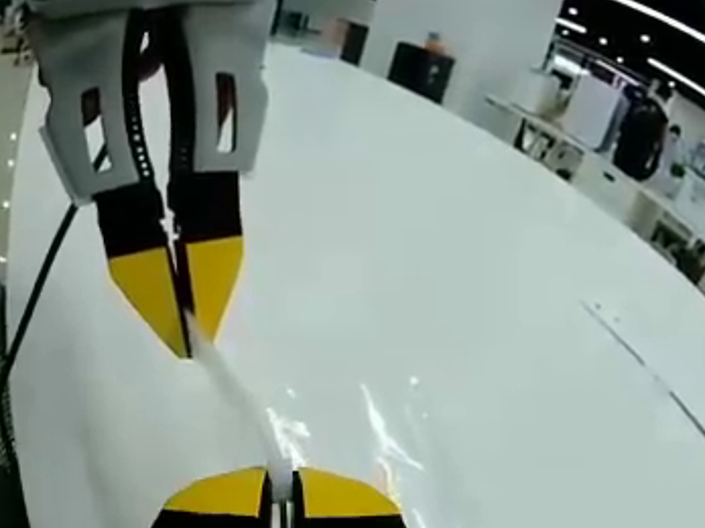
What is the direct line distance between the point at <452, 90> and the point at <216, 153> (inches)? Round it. Just about 98 in.
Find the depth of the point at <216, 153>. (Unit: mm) The point at <216, 153> sits about 143 mm away.
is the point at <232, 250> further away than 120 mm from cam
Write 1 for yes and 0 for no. 1
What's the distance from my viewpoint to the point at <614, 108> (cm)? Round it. It's about 181 cm away.
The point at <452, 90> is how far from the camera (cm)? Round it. I'd say 234 cm.
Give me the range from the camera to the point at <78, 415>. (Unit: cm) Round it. It's about 19 cm away.
